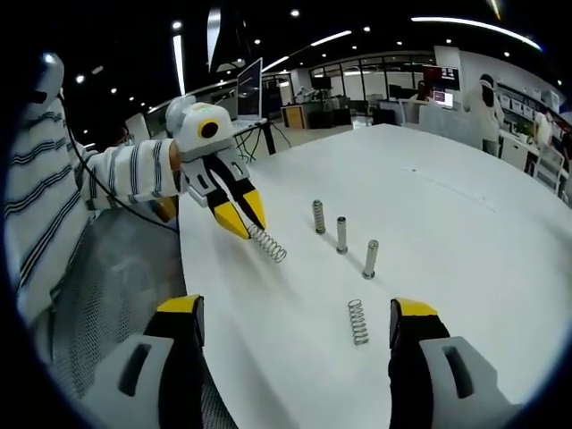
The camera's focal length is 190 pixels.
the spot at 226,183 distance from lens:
9.5 inches.
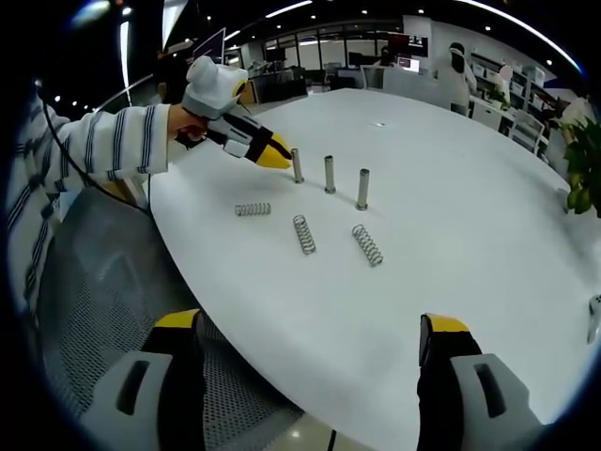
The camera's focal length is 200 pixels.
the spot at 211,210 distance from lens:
11.9 inches.
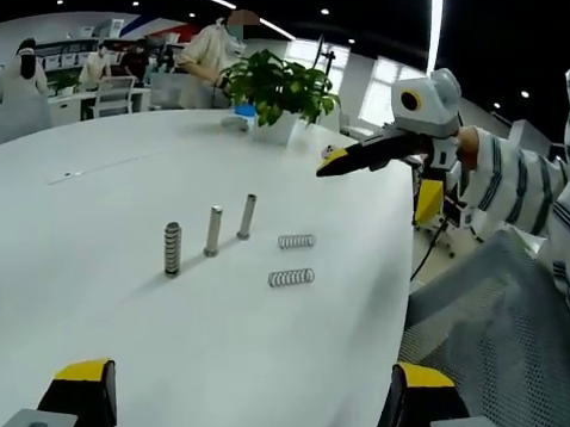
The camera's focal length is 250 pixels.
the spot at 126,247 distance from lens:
9.5 inches.
